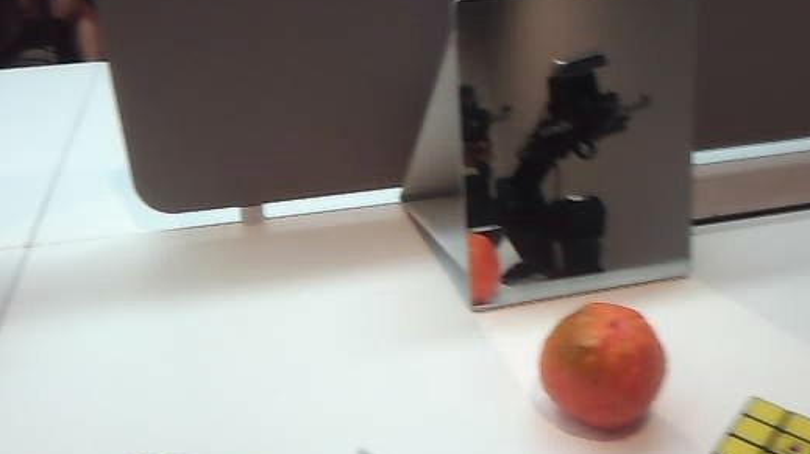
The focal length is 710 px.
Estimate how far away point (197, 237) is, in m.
0.664
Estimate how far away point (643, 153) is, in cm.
56.2
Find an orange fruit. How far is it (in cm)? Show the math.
Position in the image: (604, 356)
Endpoints: (560, 321), (647, 408)
Size in pixels = sqrt((647 - 560)^2 + (408 - 321)^2) = 123 px
Physical size ≈ 7.0 cm
Distance from the camera = focal length * physical size / size in pixels = 710 * 7.0 / 123 = 40.4 cm
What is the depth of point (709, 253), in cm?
63.1
